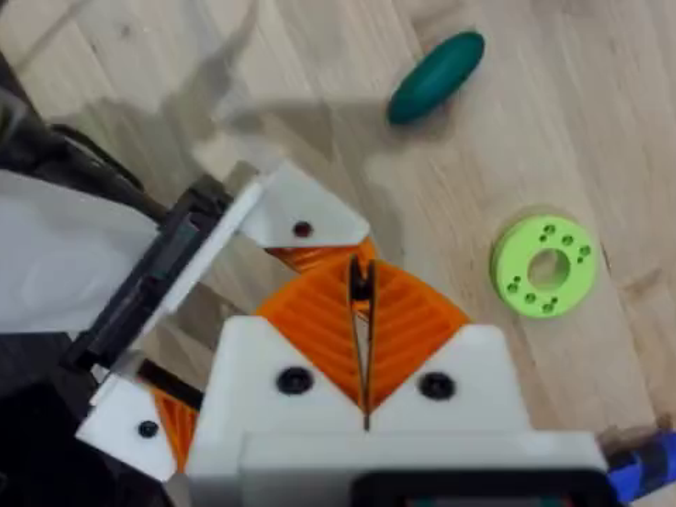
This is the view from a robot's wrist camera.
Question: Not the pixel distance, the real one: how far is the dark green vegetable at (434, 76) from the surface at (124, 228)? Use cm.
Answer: Around 25.7cm.

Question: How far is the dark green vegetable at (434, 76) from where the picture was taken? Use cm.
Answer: Around 37.6cm.

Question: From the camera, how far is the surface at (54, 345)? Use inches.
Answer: Around 52.7in.

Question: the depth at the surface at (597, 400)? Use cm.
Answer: Around 48.8cm.

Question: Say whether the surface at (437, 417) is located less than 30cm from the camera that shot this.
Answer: Yes.

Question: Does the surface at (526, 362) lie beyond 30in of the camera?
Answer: No.

